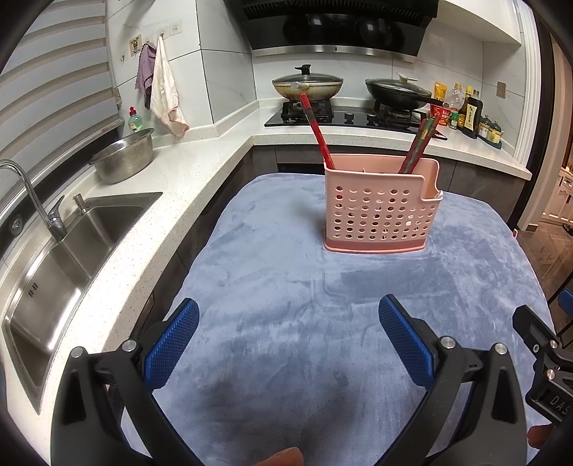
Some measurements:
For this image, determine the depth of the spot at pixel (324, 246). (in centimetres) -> 36.7 centimeters
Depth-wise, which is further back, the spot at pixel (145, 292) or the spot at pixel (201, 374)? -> The spot at pixel (145, 292)
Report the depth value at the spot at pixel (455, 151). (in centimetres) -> 60.2 centimeters
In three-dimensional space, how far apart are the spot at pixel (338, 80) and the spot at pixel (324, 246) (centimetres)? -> 79.9 centimeters
